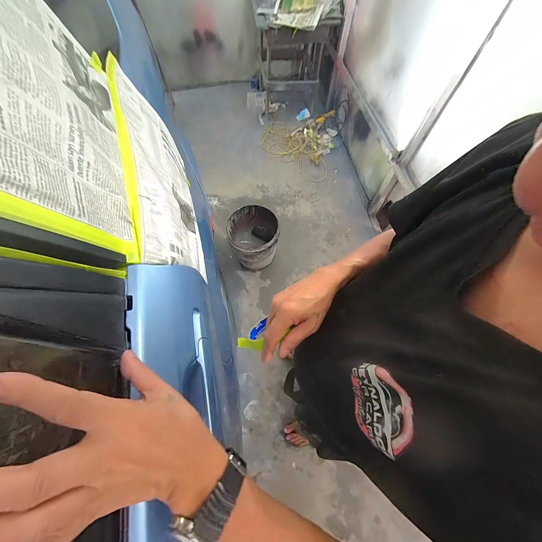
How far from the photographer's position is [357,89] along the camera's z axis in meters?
1.651

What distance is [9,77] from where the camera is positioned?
22.1 cm

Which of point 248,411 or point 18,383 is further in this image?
point 248,411

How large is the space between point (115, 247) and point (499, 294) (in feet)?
1.274

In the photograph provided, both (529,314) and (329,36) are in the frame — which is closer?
(529,314)

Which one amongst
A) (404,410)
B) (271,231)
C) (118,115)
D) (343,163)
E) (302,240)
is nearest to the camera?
(404,410)

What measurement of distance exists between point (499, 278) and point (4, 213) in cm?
37.7

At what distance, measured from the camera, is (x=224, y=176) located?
190.9cm

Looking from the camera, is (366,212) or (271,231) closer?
(271,231)

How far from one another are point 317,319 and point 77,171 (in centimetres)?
35.2

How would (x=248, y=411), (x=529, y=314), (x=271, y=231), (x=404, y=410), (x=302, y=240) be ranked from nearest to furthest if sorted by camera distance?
1. (x=529, y=314)
2. (x=404, y=410)
3. (x=248, y=411)
4. (x=271, y=231)
5. (x=302, y=240)

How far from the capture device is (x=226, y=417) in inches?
48.07

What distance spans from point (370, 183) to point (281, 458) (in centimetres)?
190.3

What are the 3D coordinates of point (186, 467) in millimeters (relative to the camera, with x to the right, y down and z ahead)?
(-71, 166, 199)

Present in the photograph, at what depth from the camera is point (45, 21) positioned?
11.65 inches

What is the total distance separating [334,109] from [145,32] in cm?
142.4

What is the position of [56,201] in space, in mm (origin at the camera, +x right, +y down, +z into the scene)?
(-213, -69, 234)

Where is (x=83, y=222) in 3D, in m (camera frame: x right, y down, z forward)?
(-0.207, -0.054, 0.262)

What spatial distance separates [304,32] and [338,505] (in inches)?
105.31

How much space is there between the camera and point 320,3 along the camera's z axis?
144.1cm

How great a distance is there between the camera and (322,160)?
6.419ft

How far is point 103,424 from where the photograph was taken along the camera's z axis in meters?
0.167

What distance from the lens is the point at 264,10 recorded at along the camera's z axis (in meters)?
1.427
